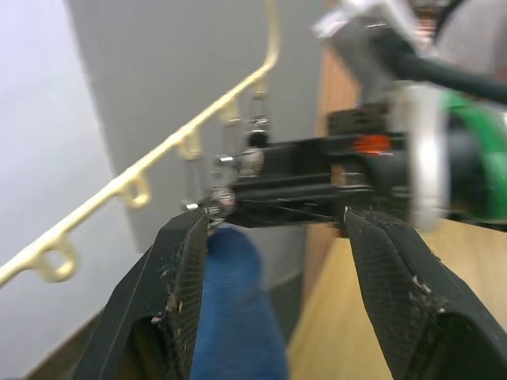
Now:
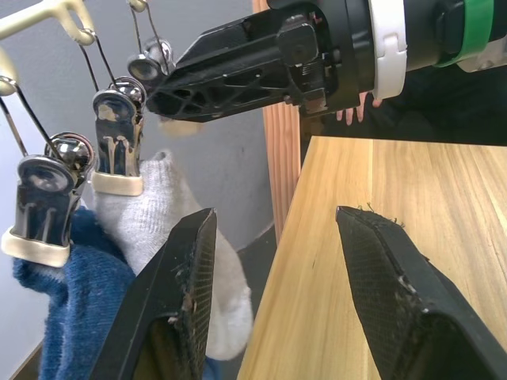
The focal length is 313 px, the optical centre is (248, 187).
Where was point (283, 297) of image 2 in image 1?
[305, 351]
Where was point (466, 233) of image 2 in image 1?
hidden
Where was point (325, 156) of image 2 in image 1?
hidden
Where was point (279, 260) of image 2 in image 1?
[304, 314]
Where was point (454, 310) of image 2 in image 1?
on the gripper
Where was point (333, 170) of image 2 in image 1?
hidden
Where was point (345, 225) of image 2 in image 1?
on the gripper
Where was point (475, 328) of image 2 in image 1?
on the gripper
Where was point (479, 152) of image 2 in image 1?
out of view
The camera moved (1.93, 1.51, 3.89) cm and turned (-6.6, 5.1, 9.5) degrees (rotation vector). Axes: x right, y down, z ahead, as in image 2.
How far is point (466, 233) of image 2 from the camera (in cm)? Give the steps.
In image 1: hidden, so can't triangulate
Depth ≈ 31.8 cm
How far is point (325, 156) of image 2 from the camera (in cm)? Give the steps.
In image 1: hidden, so can't triangulate
Depth ≈ 46.6 cm
